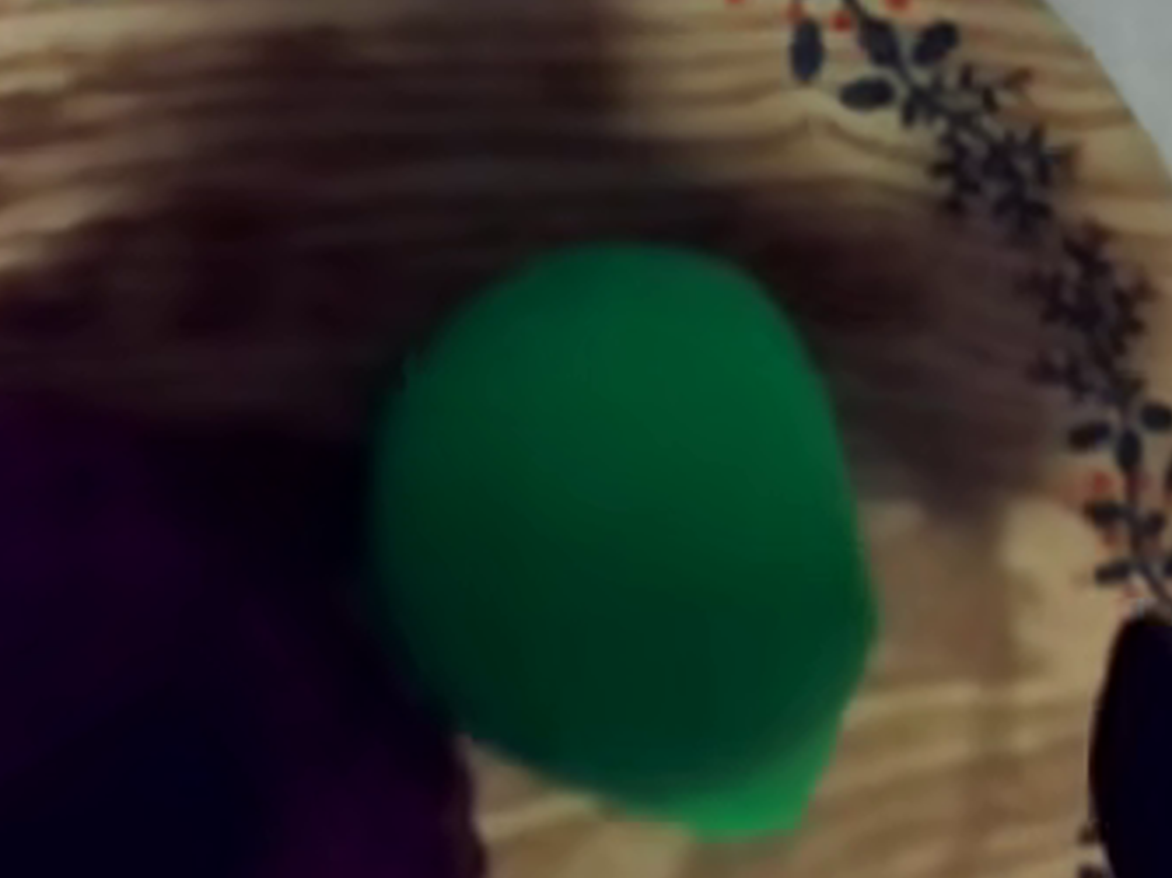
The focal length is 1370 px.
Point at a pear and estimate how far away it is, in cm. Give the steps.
Position in the image: (624, 543)
Edge pixels: (534, 770), (730, 268)
Span in pixels = √((730 - 534)² + (770 - 268)²) = 539 px
Physical span ≈ 6.0 cm
Depth = focal length · physical span / span in pixels = 1370 · 6.0 / 539 = 15.3 cm
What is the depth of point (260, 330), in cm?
17.2
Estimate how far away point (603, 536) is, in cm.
13.9
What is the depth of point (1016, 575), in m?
0.21
